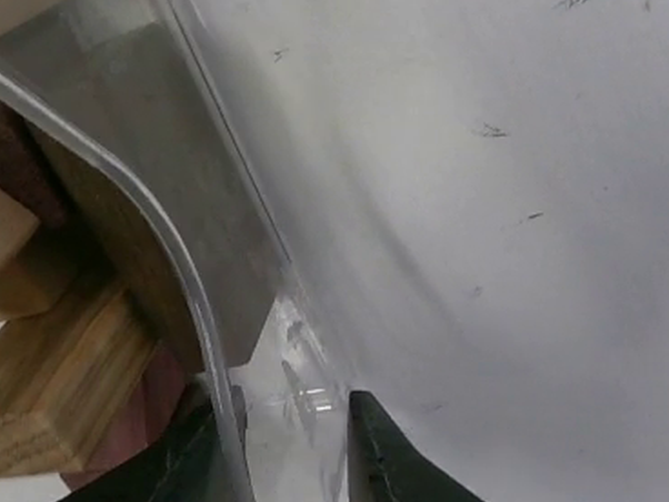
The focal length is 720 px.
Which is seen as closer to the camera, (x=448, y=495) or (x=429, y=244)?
(x=448, y=495)

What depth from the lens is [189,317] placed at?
129 millimetres

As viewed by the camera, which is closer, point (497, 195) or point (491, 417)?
point (497, 195)

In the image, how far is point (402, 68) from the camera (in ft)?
0.433

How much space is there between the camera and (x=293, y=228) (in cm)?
15.6

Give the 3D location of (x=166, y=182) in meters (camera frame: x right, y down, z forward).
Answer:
(-0.029, -0.011, 0.122)

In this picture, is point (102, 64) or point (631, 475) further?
point (631, 475)

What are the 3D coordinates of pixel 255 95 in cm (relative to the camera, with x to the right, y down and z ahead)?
(-1.5, -3.0, 14.0)

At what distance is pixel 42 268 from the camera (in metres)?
0.134

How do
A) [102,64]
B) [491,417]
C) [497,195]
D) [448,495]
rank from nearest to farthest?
[448,495]
[102,64]
[497,195]
[491,417]

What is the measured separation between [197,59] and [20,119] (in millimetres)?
36

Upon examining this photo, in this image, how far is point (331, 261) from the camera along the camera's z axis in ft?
0.521

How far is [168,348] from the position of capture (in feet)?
0.459

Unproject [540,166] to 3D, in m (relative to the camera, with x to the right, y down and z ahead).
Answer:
(0.039, -0.016, 0.137)

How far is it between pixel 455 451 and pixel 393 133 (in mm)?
91

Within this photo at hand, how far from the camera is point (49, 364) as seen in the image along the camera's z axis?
0.121m

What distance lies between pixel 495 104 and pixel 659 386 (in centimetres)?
7.8

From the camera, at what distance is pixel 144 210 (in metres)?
0.110

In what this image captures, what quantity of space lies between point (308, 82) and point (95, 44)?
38 millimetres

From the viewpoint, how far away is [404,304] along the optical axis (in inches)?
6.37

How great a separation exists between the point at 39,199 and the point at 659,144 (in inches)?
4.32

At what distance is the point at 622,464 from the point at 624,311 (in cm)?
4.9

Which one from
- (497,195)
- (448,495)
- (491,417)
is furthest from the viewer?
(491,417)
